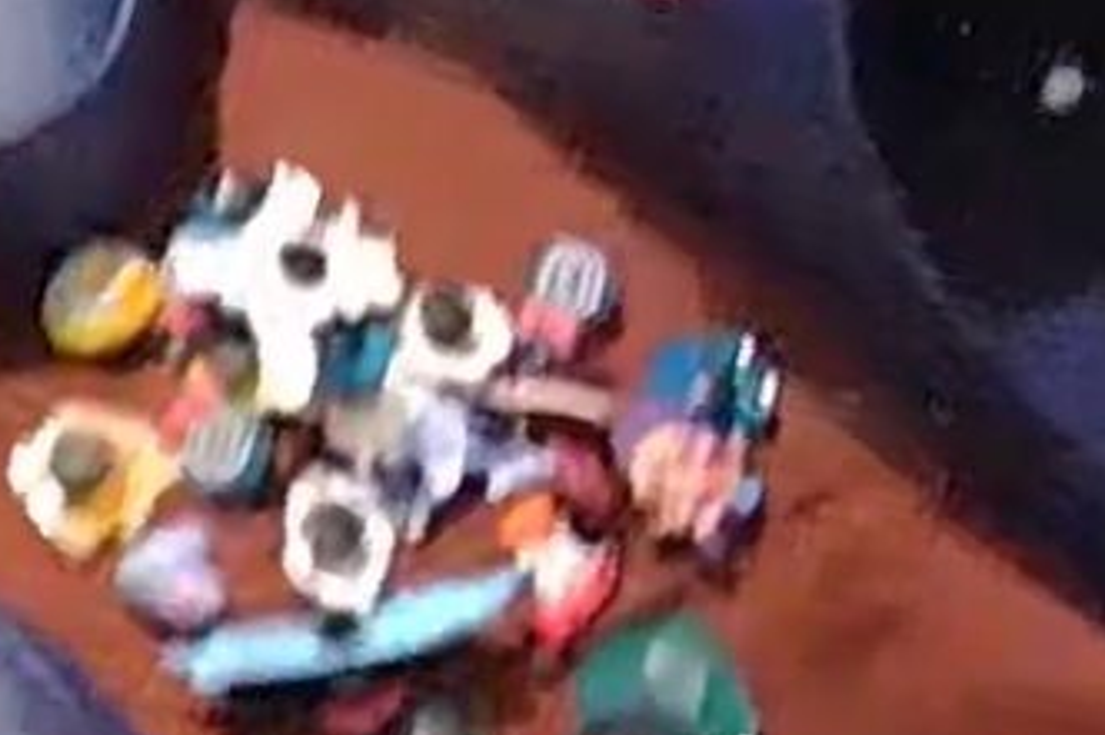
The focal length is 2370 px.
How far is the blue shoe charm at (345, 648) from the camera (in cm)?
43.3
